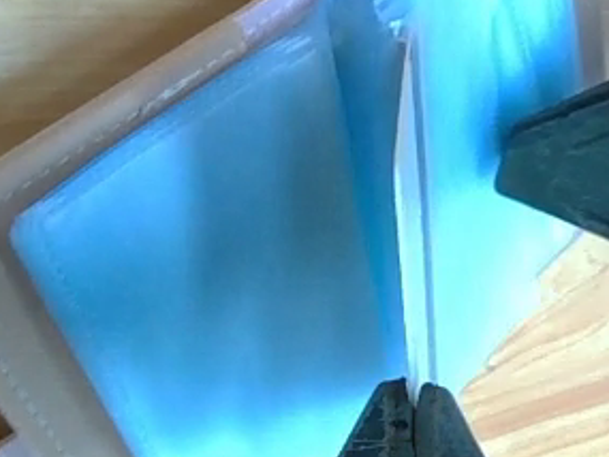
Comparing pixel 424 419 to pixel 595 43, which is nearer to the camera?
pixel 424 419

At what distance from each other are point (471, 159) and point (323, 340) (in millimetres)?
52

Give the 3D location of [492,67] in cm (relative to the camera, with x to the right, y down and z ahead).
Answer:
(4.0, -3.4, 19.4)

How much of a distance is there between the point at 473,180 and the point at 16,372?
0.331 ft

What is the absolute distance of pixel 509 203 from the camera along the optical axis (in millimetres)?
206

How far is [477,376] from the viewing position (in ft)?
0.750

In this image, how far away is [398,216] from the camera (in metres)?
0.174

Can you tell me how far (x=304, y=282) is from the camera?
169mm

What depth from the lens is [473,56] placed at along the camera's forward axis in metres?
0.189

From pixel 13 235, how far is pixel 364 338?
0.243ft

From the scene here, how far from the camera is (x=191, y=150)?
148 millimetres

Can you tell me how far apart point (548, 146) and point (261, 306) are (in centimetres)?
7.0

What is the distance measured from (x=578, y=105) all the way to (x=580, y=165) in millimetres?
14

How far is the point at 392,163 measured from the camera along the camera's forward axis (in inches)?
6.70

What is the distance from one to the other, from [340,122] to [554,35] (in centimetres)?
6.6

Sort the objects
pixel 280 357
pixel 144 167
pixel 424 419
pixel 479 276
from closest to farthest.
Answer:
pixel 424 419 → pixel 144 167 → pixel 280 357 → pixel 479 276

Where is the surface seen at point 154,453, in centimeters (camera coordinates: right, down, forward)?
(-2.5, 3.8, 15.6)

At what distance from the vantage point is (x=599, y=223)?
19.2cm

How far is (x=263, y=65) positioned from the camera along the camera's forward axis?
15.4cm

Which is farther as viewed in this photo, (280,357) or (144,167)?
(280,357)

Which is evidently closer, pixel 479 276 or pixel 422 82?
pixel 422 82

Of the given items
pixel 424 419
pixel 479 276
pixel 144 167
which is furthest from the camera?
pixel 479 276

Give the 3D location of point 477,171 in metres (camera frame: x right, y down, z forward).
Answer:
(0.038, -0.012, 0.197)
